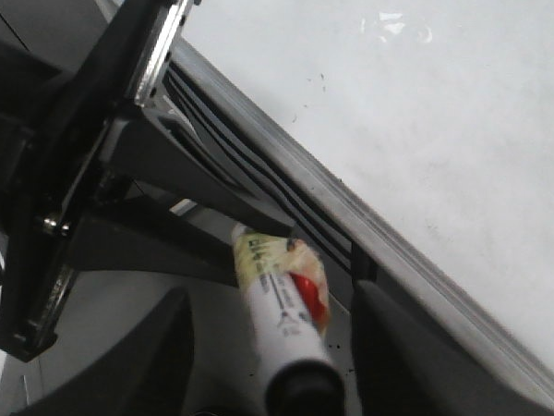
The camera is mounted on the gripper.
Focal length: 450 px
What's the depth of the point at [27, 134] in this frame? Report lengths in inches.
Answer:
5.9 inches
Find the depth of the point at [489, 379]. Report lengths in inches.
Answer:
2.9 inches
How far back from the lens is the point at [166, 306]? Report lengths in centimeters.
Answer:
10.0 centimeters
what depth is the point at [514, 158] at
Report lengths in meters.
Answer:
0.194 meters
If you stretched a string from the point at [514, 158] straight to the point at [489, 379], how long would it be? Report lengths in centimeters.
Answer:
14.6 centimeters
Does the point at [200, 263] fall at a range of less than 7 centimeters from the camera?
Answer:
no
